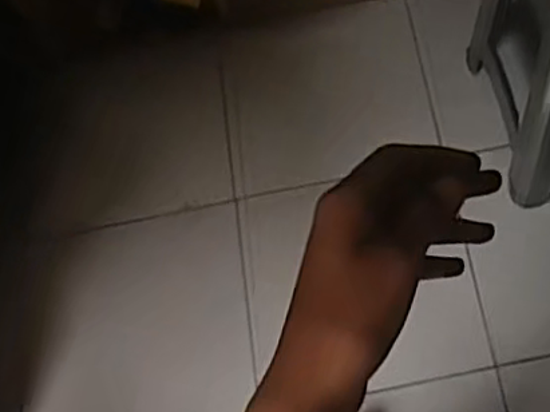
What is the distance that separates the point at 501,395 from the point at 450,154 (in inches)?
40.95

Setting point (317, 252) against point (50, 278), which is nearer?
point (317, 252)

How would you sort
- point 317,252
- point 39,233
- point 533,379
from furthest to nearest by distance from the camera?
point 39,233 → point 533,379 → point 317,252

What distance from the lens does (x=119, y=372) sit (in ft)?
5.11

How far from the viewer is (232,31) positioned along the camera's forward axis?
168.1cm

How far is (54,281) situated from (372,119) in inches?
26.22

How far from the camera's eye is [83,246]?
1543mm

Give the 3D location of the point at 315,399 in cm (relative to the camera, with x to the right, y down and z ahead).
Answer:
(1.6, 7.4, 32.5)

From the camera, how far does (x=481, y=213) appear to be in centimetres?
142.4

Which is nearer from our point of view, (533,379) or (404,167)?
(404,167)

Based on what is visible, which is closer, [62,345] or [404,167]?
[404,167]

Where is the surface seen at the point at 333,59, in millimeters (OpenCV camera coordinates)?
(122, -300, 1686)

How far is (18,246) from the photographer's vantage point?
146.7 cm

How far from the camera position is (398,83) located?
1.65 metres

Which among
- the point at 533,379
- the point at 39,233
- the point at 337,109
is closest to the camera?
the point at 533,379

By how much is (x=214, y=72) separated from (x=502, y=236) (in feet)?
2.19

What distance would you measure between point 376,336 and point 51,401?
1265 mm

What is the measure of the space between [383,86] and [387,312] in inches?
53.68

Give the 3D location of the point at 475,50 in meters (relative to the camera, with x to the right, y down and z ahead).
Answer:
(0.372, -0.289, 1.489)

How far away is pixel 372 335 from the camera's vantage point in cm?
33.4

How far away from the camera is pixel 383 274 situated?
33.4cm

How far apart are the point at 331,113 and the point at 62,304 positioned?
62.1cm

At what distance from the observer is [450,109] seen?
5.292 feet
